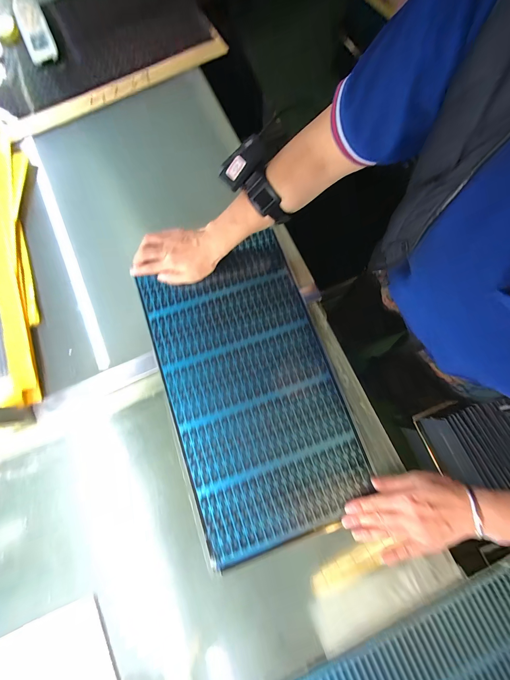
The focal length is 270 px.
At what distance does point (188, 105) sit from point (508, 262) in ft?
2.599

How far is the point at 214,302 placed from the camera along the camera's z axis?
462mm

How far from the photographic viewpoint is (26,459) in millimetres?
414

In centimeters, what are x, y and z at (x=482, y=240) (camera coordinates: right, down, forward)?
(17.0, -7.4, 20.2)

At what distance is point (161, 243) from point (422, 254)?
0.376m

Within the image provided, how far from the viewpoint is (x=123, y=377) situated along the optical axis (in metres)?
0.436

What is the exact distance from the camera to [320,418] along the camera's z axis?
42.1 cm

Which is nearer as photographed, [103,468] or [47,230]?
[103,468]

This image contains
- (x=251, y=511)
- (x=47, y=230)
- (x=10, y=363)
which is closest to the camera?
(x=251, y=511)

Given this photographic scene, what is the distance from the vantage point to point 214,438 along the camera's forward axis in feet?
1.358

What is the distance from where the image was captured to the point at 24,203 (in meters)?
0.520

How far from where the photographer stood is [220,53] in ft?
1.994

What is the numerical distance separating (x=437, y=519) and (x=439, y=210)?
1.175ft

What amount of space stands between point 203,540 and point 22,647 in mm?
262

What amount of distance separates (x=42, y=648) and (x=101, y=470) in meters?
0.217

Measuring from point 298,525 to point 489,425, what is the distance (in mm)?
773

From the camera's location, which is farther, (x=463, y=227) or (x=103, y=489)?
(x=103, y=489)

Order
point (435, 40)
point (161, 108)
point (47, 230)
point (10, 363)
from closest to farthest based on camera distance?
point (435, 40) < point (10, 363) < point (47, 230) < point (161, 108)

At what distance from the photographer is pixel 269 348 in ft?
1.451

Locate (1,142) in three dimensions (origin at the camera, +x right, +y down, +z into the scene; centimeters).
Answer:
(-50.7, -39.6, 54.4)

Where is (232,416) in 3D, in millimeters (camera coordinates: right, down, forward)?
(-35, 119, 421)

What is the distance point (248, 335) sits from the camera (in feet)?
1.471
